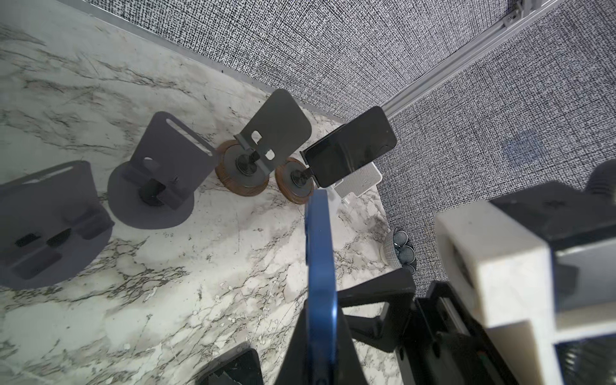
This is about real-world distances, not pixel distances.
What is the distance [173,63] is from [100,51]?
8.4cm

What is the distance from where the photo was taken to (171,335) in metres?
0.224

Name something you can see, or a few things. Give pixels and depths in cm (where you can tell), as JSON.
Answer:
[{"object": "blue-edged phone", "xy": [318, 249]}, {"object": "wood-based stand", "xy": [297, 181], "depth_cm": 41.8}, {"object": "black-screened phone", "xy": [350, 147], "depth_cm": 35.8}]

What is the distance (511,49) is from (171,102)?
756 millimetres

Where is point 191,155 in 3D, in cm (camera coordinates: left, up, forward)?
(11.6, 3.6, 19.8)

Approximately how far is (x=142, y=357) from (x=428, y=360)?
0.823 feet

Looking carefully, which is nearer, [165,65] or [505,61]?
[165,65]

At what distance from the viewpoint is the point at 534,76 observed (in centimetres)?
50.5

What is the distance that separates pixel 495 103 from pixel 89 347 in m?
0.826

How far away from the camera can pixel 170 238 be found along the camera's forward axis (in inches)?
9.93

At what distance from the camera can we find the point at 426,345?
0.141 metres

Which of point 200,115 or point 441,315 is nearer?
point 441,315

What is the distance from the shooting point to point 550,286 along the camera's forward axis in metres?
0.063

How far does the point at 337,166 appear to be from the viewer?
369 millimetres

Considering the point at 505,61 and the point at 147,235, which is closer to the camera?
the point at 147,235

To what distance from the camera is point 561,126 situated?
18.77 inches

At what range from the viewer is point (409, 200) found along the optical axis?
2.280 feet

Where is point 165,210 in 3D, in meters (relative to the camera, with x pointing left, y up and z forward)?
(0.182, -0.014, 0.257)
